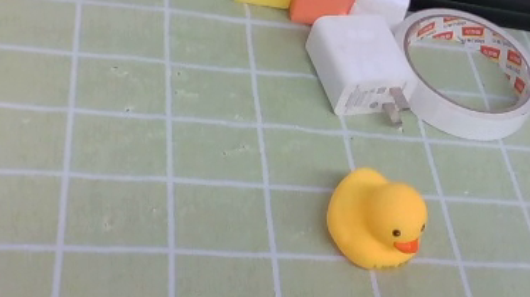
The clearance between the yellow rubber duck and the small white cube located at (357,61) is 5.3cm.
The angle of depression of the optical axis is 48 degrees.
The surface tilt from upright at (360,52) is 89 degrees.
